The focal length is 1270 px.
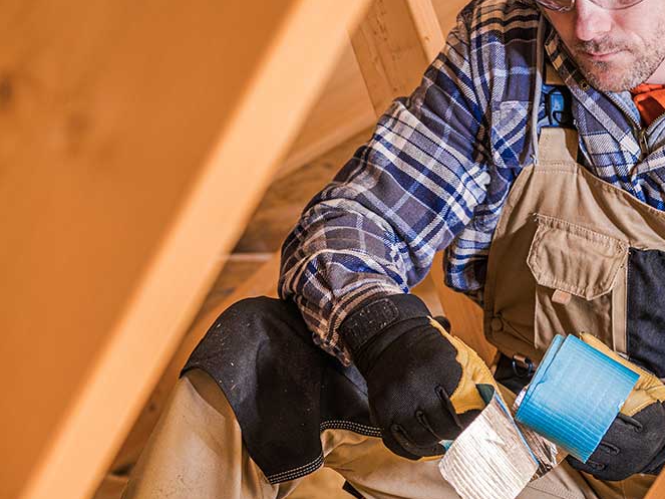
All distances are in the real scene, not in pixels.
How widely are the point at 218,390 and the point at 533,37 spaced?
2.22 ft

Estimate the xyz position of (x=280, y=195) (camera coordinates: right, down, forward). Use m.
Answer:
(-0.14, -0.15, 3.49)

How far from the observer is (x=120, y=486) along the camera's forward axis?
322 centimetres

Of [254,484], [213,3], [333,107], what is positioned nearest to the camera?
[213,3]

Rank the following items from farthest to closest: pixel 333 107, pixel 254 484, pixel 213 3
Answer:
pixel 333 107, pixel 254 484, pixel 213 3

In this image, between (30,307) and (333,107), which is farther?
(333,107)

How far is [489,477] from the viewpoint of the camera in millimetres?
1313

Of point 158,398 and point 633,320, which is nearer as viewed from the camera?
point 633,320

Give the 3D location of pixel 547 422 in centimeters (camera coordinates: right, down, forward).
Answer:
(22, 18, 136)

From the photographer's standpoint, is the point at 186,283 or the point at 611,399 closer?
the point at 186,283

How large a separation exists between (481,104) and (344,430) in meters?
0.50

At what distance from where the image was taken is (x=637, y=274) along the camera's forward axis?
1738 mm

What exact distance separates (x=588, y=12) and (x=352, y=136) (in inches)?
56.1

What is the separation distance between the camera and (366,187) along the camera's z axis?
1762 millimetres

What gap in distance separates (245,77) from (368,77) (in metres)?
1.81

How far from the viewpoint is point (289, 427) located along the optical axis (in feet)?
5.16

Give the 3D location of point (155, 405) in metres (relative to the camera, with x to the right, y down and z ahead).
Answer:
(-0.48, 0.43, 3.47)

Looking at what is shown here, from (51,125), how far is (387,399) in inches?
36.3

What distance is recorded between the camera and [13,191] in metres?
0.58

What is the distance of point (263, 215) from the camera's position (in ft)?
11.6

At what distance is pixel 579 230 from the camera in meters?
1.76

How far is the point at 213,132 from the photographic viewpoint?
21.1 inches

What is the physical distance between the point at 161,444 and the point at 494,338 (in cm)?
58
